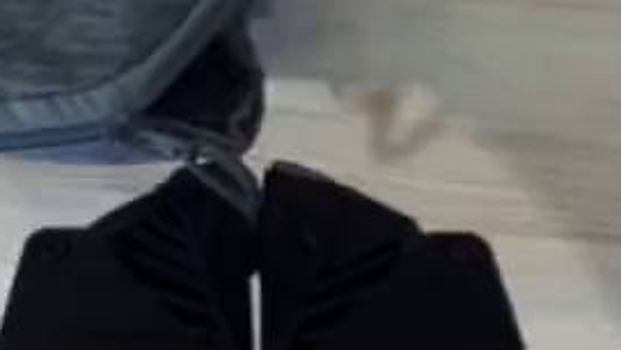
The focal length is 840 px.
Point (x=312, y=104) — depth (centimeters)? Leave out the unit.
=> 28
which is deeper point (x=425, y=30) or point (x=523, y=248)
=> point (x=523, y=248)
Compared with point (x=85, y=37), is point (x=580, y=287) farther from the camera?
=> yes
